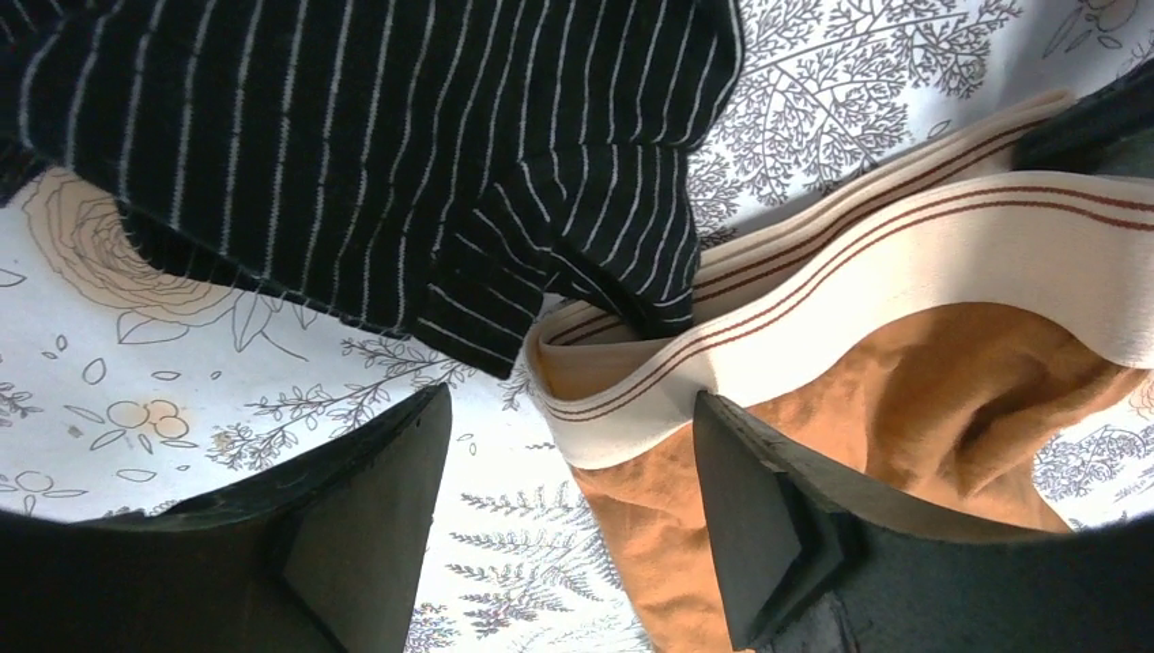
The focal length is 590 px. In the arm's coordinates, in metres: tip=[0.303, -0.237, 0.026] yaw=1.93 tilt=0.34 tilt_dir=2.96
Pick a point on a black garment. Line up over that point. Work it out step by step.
Black garment: pixel (414, 155)
Spot straight below the gripper: (571, 406)
Gap right in the picture ≈ -0.026 m
Gap up in the picture ≈ 0.074 m
Picture right, in the arm's axes = (cos(yaw), sin(yaw)) = (cos(1.93), sin(1.93)) = (-0.352, 0.936)
Picture up, in the arm's axes = (-sin(yaw), cos(yaw)) = (-0.936, -0.352)
Move = gap right * picture right + gap up * picture up = -0.026 * (-0.352, 0.936) + 0.074 * (-0.936, -0.352) = (-0.060, -0.050) m
Goal = tip + move = (0.303, -0.237) + (-0.060, -0.050) = (0.243, -0.287) m
Length of the move = sqrt((-0.060)^2 + (-0.050)^2) = 0.078 m
Lined up before moving (within 0.02 m)? 0.078 >= 0.02, so no
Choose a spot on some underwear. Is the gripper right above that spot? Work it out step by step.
Underwear: pixel (927, 319)
Spot straight below the gripper: (571, 406)
Gap right in the picture ≈ 0.097 m
Gap up in the picture ≈ 0.016 m
Picture right, in the arm's axes = (cos(yaw), sin(yaw)) = (cos(1.93), sin(1.93)) = (-0.352, 0.936)
Picture up, in the arm's axes = (-sin(yaw), cos(yaw)) = (-0.936, -0.352)
Move = gap right * picture right + gap up * picture up = 0.097 * (-0.352, 0.936) + 0.016 * (-0.936, -0.352) = (-0.049, 0.085) m
Goal = tip + move = (0.303, -0.237) + (-0.049, 0.085) = (0.254, -0.152) m
Length of the move = sqrt((-0.049)^2 + 0.085^2) = 0.098 m
Lined up (within 0.02 m)? 0.098 >= 0.02, so no
